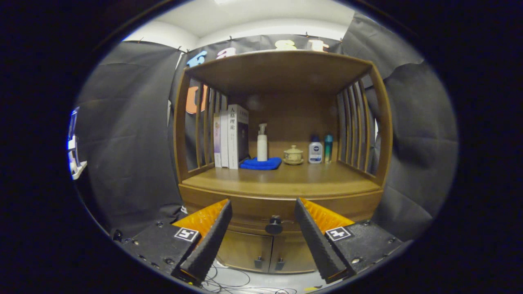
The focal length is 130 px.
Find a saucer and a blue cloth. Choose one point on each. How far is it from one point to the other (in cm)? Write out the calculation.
Saucer: at (289, 162), depth ≈ 51.9 cm
Blue cloth: at (251, 163), depth ≈ 47.4 cm
Offset across the image ≈ 14.7 cm
Depth offset = 51.9 - 47.4 = 4.5 cm
Distance = √(offset across the image² + depth offset²) = √(14.7² + 4.5²) = 15.4 cm
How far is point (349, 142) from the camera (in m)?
0.43
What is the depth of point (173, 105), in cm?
90.0
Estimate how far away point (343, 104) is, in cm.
47.0
